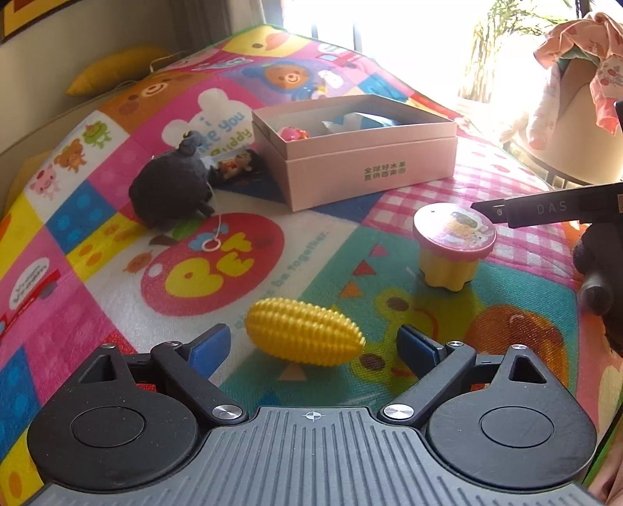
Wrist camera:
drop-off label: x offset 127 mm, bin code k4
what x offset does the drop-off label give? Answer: 127 mm
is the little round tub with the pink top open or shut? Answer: it's shut, with its pink lid on.
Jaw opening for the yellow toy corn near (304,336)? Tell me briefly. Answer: Close to 2.9 centimeters.
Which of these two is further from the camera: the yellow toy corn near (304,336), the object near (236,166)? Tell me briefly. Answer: The object near (236,166) sits farther back.
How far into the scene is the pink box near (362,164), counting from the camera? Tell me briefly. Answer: Approximately 26.0 centimeters.
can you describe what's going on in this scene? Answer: a black and grey gripper is reaching over a bright, cartoon-patterned mat with a few toys and containers on it. there's a bumpy yellow corn-shaped toy near the jaws, with a pink box, a small tub and a dark mouse-like toy further back. bright light comes in from behind.
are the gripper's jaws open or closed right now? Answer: the jaws are open, with a wide gap between them.
